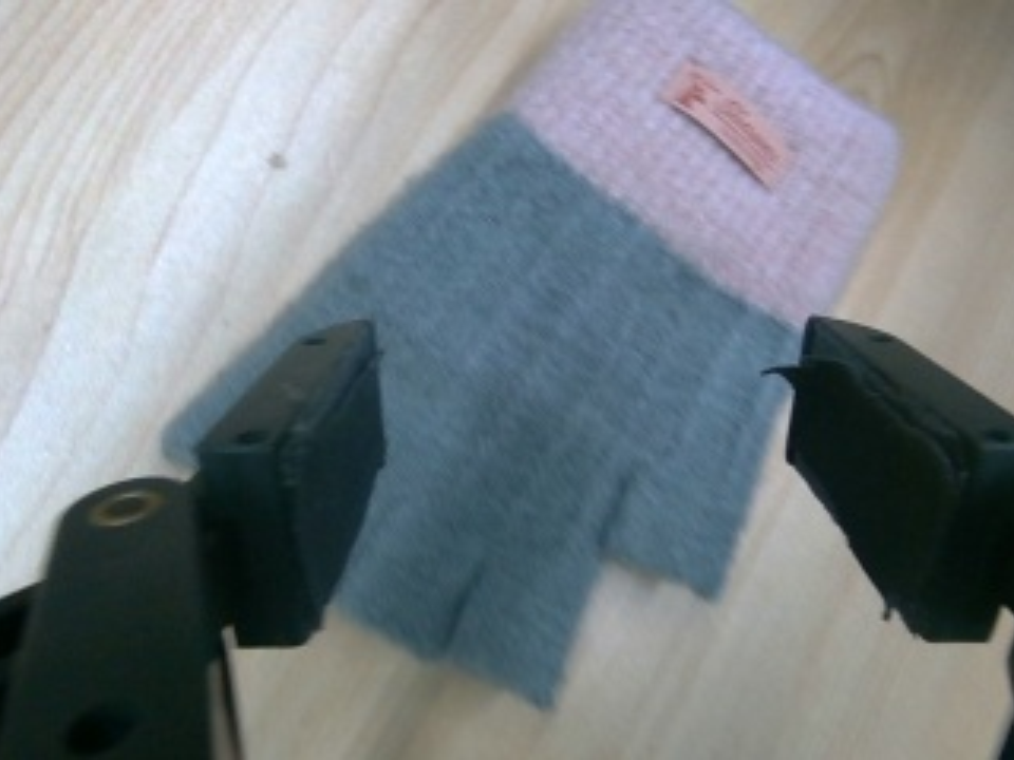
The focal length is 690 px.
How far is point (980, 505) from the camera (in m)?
0.070
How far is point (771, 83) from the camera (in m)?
0.195
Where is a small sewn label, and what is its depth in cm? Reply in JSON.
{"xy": [701, 96], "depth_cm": 19.0}
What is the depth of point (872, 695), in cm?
17.5
